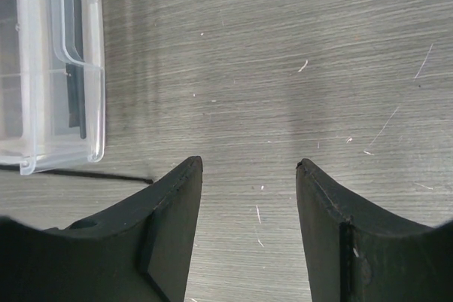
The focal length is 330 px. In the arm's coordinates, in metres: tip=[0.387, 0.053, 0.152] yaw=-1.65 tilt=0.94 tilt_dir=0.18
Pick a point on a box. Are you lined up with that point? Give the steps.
Box: at (21, 49)
Where the gripper would land, going straight down: (301, 150)
Error right in the picture ≈ -0.229 m
Error up in the picture ≈ 0.086 m
Picture right, in the arm's axes = (cos(yaw), sin(yaw)) = (cos(-1.65), sin(-1.65)) = (-0.079, -0.997)
Picture up, in the arm's axes = (-sin(yaw), cos(yaw)) = (0.997, -0.079)
Move = error right * picture right + error up * picture up = -0.229 * (-0.079, -0.997) + 0.086 * (0.997, -0.079) = (0.104, 0.222) m
Goal = tip + move = (0.387, 0.053) + (0.104, 0.222) = (0.491, 0.275) m
Distance to move = sqrt(0.104^2 + 0.222^2) = 0.245 m
Lined up (within 0.02 m)? 0.245 >= 0.02, so no
